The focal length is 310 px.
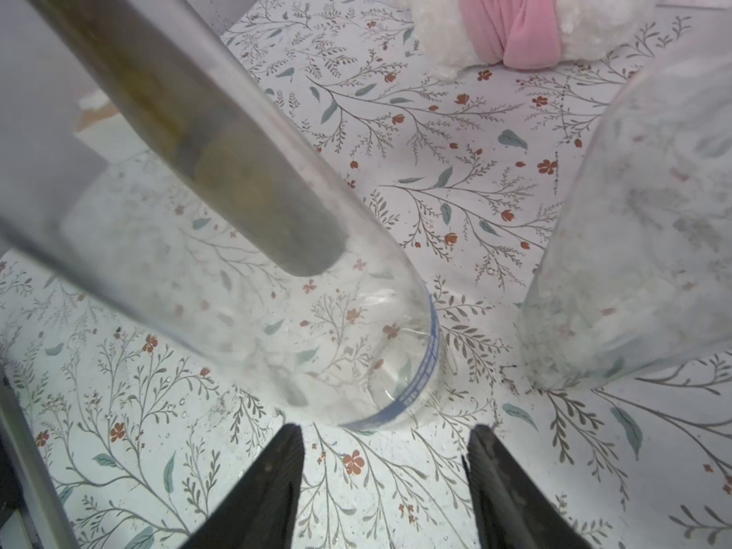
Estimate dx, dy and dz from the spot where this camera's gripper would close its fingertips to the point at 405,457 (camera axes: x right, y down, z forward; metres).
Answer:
(0.023, 0.074, 0.127)

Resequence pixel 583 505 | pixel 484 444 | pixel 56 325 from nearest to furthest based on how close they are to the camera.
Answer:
pixel 484 444, pixel 583 505, pixel 56 325

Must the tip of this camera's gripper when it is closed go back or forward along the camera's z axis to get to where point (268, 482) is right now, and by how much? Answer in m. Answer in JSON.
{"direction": "back", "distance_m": 0.023}

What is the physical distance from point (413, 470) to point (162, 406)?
0.24 m

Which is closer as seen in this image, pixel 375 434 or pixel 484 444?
pixel 484 444

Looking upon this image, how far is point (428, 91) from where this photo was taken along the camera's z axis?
36.4 cm

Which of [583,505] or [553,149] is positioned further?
[553,149]

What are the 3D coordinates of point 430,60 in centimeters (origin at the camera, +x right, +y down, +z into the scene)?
(7.6, -23.1, 34.6)

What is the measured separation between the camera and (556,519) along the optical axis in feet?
0.20

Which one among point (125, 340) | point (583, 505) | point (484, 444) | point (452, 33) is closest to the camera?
point (484, 444)

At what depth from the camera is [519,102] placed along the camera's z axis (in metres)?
0.32

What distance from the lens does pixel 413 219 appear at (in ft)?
0.99

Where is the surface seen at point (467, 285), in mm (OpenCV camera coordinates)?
(87, 8, 258)

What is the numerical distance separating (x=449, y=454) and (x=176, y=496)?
226 mm

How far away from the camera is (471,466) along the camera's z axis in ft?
0.32

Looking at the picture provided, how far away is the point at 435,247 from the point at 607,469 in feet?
0.62

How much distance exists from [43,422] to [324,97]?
465 millimetres

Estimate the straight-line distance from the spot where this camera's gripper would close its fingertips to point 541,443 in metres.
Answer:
0.16

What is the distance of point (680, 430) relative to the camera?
0.591ft

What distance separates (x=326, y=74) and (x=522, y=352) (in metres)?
0.42

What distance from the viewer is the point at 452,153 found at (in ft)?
1.04

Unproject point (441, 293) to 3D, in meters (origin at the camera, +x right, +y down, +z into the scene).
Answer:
(0.066, 0.015, 0.262)

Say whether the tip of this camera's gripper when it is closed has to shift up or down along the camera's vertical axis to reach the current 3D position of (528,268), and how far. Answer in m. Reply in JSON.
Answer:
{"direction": "up", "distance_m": 0.054}

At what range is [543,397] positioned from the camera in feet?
0.69

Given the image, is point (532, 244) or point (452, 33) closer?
point (532, 244)

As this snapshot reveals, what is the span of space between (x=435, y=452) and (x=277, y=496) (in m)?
0.17

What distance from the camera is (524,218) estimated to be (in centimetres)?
26.4
